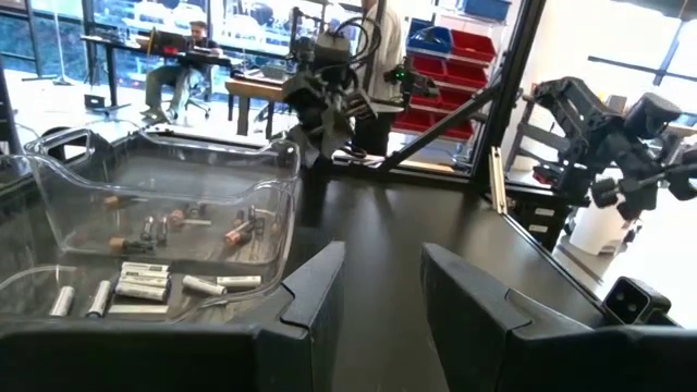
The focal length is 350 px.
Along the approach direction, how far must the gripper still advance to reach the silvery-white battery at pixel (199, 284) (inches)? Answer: 6.2 inches
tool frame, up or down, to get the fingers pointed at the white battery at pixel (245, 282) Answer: down
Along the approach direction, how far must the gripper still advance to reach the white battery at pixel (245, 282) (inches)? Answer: 6.7 inches
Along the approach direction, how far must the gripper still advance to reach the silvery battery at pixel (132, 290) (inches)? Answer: 5.5 inches
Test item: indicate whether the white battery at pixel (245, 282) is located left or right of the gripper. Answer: left
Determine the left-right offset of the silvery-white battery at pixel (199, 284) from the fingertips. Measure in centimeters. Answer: left by 13.9 centimeters
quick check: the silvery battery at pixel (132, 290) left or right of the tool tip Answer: left
